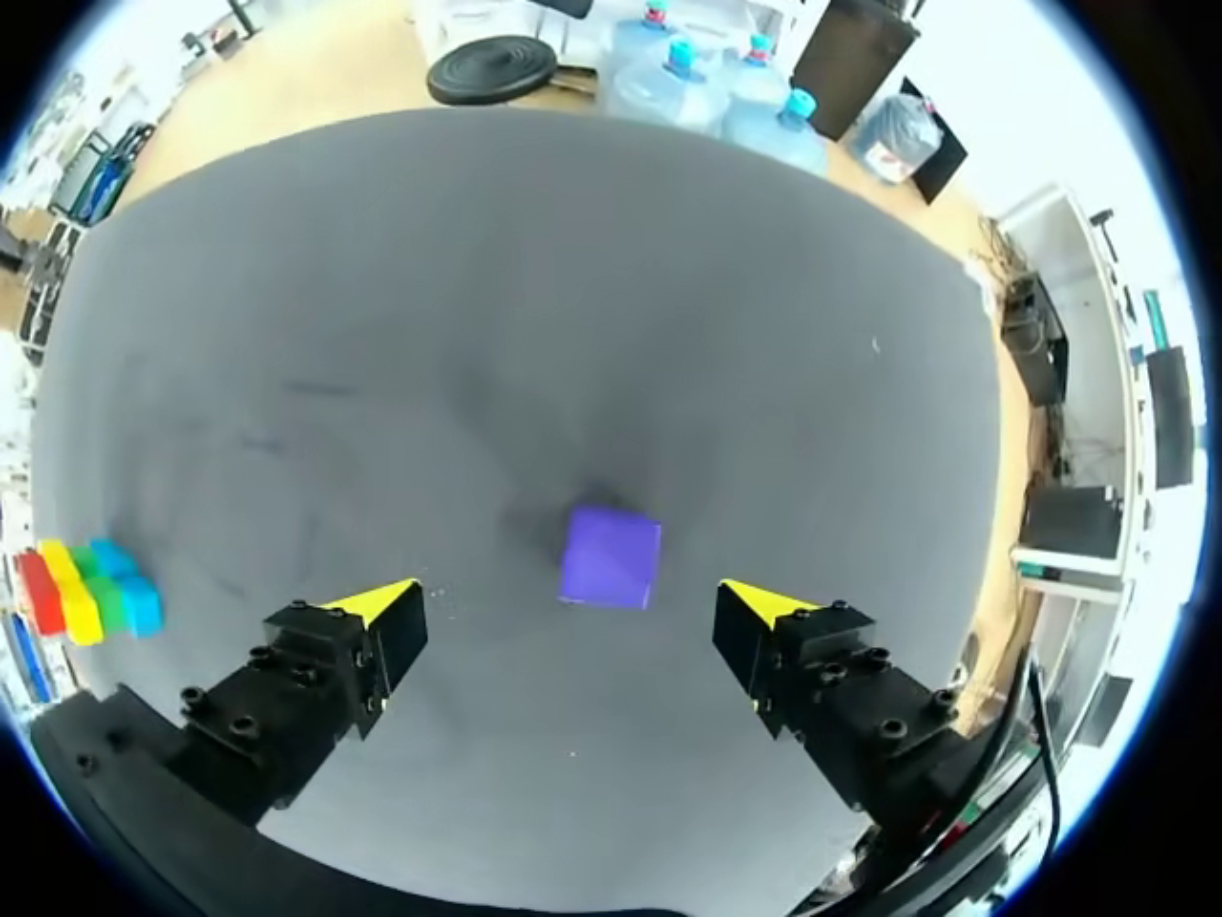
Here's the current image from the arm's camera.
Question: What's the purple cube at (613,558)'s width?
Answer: 3.1 cm.

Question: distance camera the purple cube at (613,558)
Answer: 12.7 cm.

